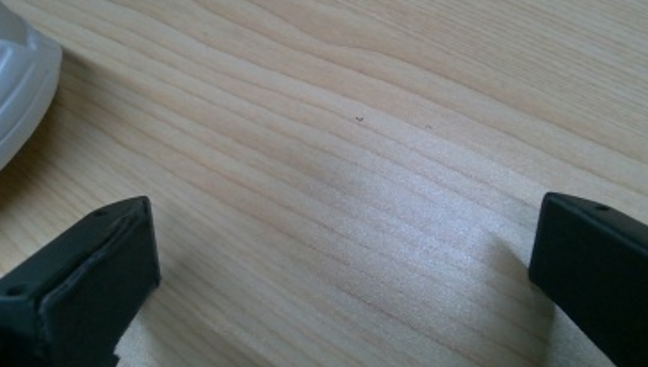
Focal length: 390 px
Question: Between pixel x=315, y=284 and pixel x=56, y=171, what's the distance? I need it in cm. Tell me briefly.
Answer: The 3D distance between pixel x=315, y=284 and pixel x=56, y=171 comes to 8.0 cm.

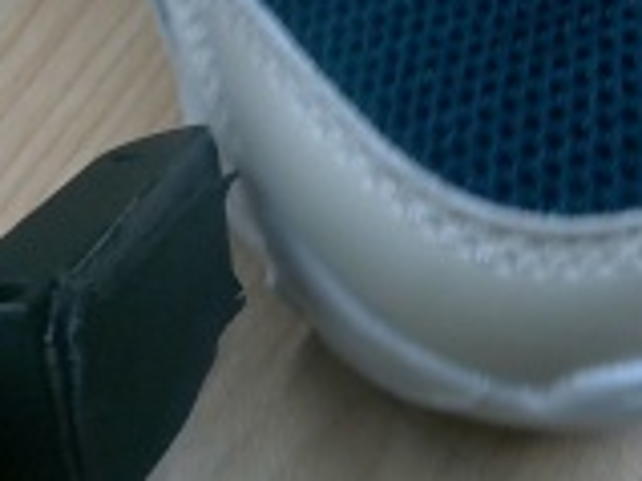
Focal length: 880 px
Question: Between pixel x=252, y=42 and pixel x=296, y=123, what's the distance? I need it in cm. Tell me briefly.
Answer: The 3D distance between pixel x=252, y=42 and pixel x=296, y=123 comes to 1.1 cm.

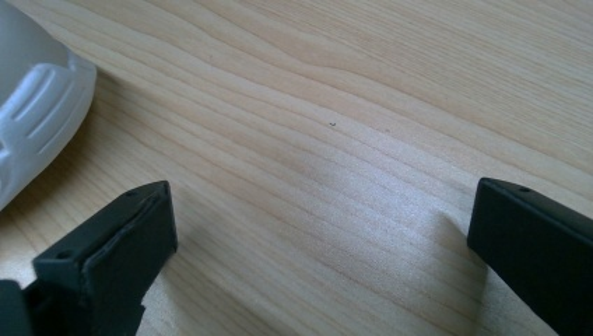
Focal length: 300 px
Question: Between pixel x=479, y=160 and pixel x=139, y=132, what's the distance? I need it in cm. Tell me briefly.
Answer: The 3D distance between pixel x=479, y=160 and pixel x=139, y=132 comes to 12.7 cm.

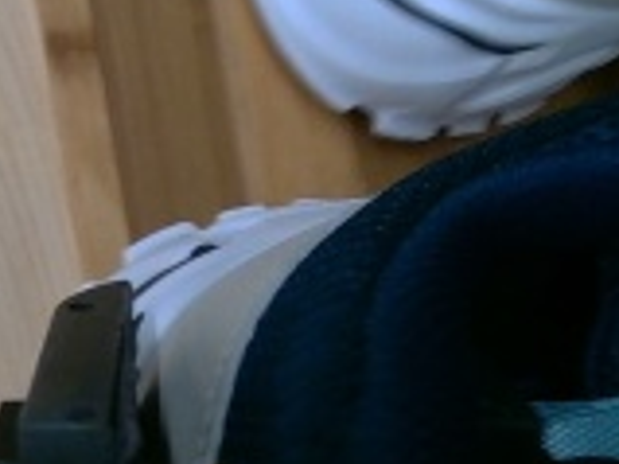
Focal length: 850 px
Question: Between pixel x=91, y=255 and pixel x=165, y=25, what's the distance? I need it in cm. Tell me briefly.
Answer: The 3D distance between pixel x=91, y=255 and pixel x=165, y=25 comes to 10.1 cm.

